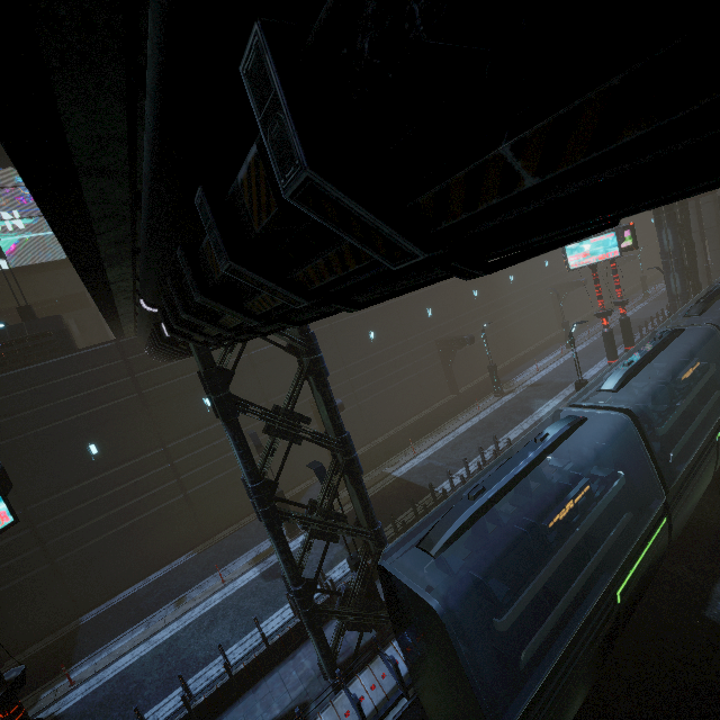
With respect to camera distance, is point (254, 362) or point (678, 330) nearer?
point (678, 330)

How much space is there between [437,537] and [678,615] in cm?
869

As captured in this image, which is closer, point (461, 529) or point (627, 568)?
point (461, 529)

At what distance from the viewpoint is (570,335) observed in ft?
60.0

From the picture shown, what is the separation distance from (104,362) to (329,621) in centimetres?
1576

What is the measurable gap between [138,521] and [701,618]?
74.0 feet

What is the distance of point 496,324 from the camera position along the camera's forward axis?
34062mm

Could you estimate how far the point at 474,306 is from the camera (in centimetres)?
3278

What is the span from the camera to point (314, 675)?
10.8 m

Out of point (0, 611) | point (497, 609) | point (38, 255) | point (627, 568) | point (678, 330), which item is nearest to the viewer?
point (497, 609)

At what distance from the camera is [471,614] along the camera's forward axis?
7.70 meters

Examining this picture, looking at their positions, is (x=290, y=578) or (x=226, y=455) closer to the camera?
(x=290, y=578)

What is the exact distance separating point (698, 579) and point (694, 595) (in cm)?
65

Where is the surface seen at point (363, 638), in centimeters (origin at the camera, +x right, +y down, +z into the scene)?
(12, 883, 1142)

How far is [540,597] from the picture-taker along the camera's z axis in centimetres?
830

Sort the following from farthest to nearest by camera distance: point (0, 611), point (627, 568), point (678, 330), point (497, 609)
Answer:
1. point (0, 611)
2. point (678, 330)
3. point (627, 568)
4. point (497, 609)

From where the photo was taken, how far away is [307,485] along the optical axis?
22938 mm

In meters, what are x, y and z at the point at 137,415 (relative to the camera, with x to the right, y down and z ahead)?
(-11.63, 2.91, 18.84)

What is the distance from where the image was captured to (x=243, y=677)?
1096cm

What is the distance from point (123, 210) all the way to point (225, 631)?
1518 centimetres

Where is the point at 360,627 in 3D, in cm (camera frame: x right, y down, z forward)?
(2, 757, 1020)

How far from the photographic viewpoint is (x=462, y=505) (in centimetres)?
797

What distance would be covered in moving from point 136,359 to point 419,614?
18032 mm
